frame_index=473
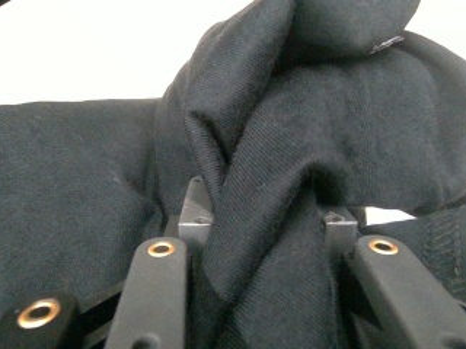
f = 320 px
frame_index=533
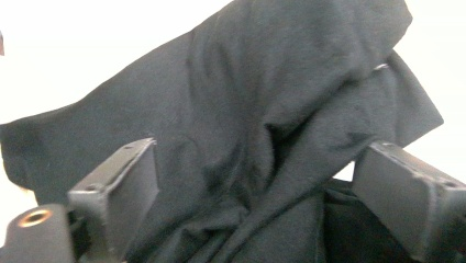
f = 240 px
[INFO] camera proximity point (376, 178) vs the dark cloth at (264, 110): Point (376, 178)
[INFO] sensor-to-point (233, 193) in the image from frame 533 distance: 0.131 meters
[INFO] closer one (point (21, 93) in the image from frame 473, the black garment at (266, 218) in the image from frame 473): The black garment at (266, 218) in the image from frame 473
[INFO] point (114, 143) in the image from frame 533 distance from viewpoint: 0.131 meters
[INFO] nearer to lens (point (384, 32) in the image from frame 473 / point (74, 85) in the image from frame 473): Point (384, 32) in the image from frame 473
